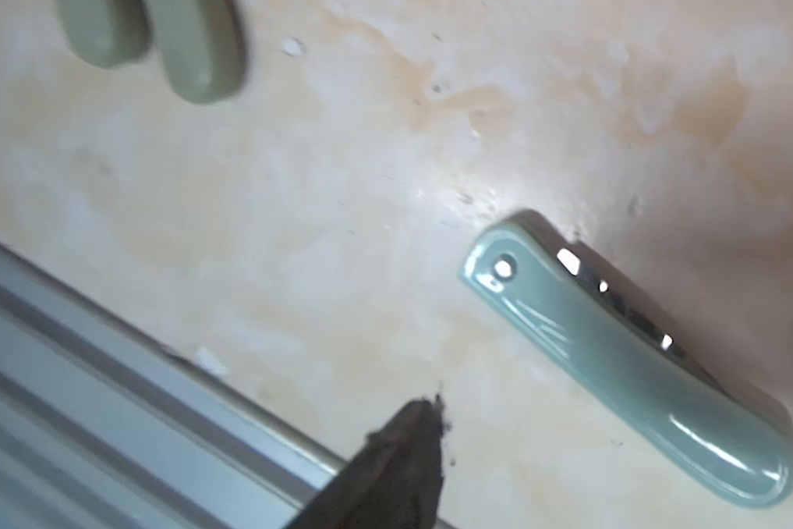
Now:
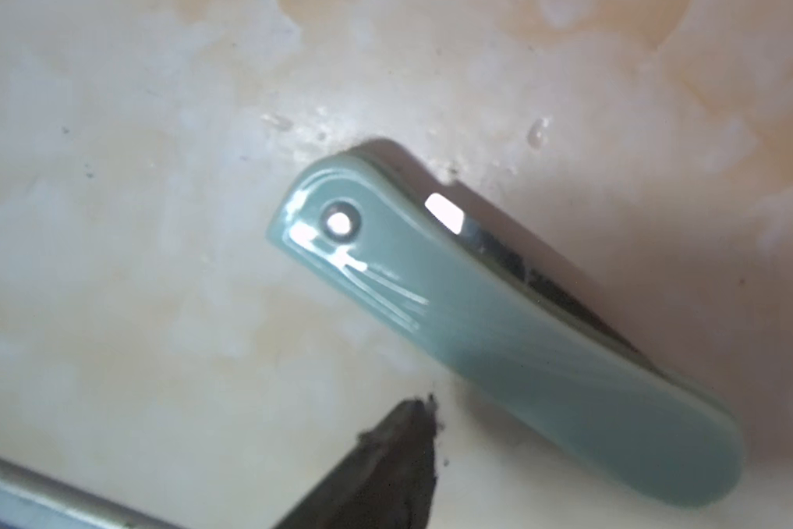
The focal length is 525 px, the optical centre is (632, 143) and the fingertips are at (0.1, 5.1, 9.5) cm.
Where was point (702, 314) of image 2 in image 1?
[761, 349]
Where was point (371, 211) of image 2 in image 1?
[523, 261]
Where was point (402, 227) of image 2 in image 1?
[543, 272]
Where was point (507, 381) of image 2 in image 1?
[613, 392]
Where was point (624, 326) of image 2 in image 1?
[701, 355]
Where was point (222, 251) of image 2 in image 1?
[427, 285]
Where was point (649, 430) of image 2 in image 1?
[720, 439]
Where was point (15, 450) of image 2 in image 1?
[294, 418]
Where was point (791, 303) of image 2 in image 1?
out of view
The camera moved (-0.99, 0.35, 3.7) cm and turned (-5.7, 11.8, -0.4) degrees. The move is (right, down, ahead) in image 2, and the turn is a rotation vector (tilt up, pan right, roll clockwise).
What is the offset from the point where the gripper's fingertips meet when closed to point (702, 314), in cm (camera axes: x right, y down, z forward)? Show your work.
In image 1: (761, 349)
Lens distortion: small
Corrected for the turn = (761, 349) rotated by (5.7, -11.8, 0.4) degrees = (647, 286)
Parallax in x = 647 − 702 = -55 px
Pixels from centre = 647 − 632 = 15 px
Depth = (focal length × move right − pixels from centre × move ahead) ÷ parallax = (525 × (-0.99) − 15 × 3.7) ÷ (-55) = (-519.75 − 55.5) ÷ (-55) = -575.25 ÷ (-55) = 10.5 cm
Right of the camera ≈ 1.4 cm
Down from the camera ≈ 3.2 cm
Offset = (right, down, depth) − fingertips = (1.4, 3.2, 10.5) − (0.1, 5.1, 9.5) = (1.3, -1.9, 1.0) cm
Between the fingers? no
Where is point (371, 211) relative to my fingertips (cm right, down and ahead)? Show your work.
In image 1: (523, 261)
Lens distortion: small
Corrected for the turn = (523, 261) rotated by (5.7, -11.8, 0.4) degrees = (406, 212)
Parallax in x = 406 − 371 = 35 px
Pixels from centre = 406 − 632 = -226 px
Depth = (focal length × move right − pixels from centre × move ahead) ÷ parallax = (525 × (-0.99) − (-226) × 3.7) ÷ 35 = (-519.75 − (-836.2)) ÷ 35 = 316.45 ÷ 35 = 9.0 cm
Right of the camera = (x − centre x) × depth ÷ focal length = (371 − 632) × 9.0 ÷ 525 = -4.5 cm
Down from the camera = (y − centre y) × depth ÷ focal length = (211 − 143) × 9.0 ÷ 525 = 1.2 cm
Offset = (right, down, depth) − fingertips = (-4.5, 1.2, 9.0) − (0.1, 5.1, 9.5) = (-4.6, -3.9, -0.5) cm
Between the fingers? no
